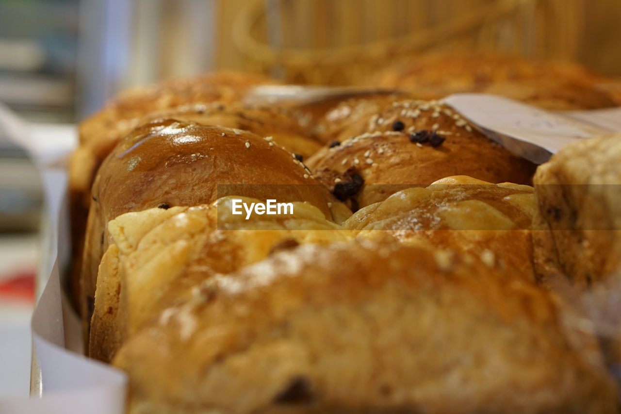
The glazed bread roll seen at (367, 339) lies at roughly 217 millimeters from the camera.
